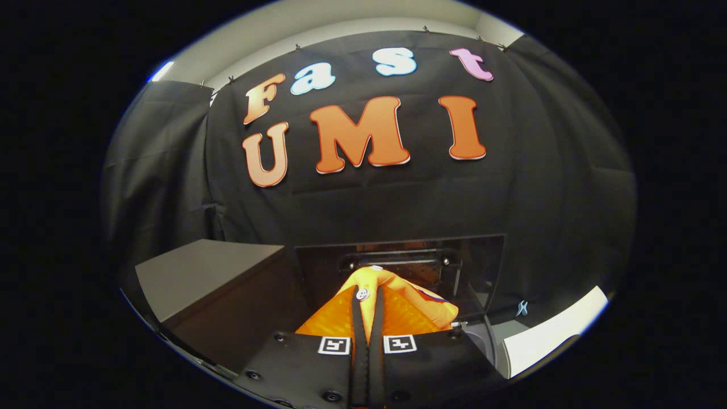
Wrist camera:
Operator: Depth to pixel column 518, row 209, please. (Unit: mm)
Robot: ~595 millimeters
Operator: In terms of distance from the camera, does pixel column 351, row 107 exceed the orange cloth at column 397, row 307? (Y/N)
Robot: Y
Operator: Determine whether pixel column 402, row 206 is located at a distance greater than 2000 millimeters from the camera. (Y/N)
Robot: N
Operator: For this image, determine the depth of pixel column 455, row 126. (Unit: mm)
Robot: ~593 millimeters
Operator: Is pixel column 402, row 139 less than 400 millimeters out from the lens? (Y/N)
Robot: N
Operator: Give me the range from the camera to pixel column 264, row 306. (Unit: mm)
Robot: ~224 millimeters
